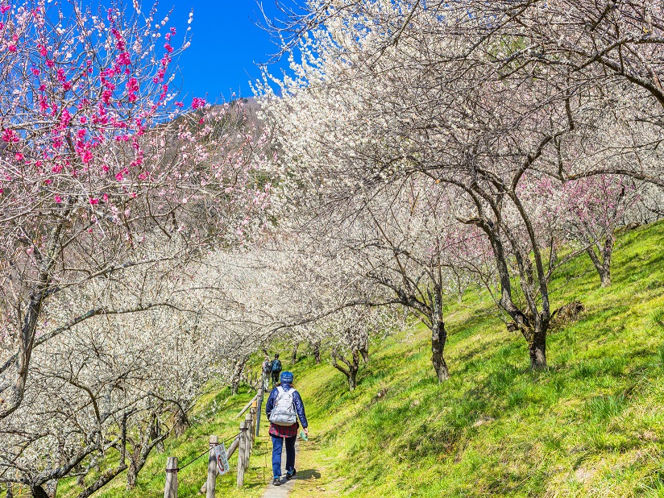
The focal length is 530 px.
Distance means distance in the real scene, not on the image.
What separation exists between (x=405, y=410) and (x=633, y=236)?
65.7 feet

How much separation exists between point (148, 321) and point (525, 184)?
11716 millimetres

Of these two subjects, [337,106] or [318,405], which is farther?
[318,405]

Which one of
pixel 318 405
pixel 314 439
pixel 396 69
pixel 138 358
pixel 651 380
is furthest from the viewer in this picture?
pixel 318 405

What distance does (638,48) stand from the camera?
6660 mm

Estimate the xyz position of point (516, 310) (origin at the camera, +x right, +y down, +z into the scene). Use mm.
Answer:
(3033, 1010, 8697)

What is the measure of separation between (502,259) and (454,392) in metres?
3.08

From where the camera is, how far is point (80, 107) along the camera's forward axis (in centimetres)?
478

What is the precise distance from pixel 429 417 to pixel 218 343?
1168 centimetres

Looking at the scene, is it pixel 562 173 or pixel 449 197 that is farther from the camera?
pixel 449 197

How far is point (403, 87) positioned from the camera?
6718mm

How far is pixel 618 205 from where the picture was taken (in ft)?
52.8

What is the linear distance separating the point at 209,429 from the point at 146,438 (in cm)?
847

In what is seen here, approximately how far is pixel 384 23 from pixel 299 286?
13.1m

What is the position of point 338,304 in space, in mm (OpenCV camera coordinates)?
(177, 1591, 15387)

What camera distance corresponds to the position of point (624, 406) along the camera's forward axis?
5848 mm

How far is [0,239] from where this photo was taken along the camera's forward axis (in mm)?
5797

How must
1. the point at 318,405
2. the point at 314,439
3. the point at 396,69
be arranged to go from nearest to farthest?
the point at 396,69 → the point at 314,439 → the point at 318,405

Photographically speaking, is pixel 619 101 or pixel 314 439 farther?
pixel 314 439

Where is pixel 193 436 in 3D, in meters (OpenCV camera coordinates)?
(-4.86, 6.59, 18.88)

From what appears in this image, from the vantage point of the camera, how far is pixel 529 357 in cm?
977

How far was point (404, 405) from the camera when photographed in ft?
37.9

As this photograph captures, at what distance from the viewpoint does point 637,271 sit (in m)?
16.6
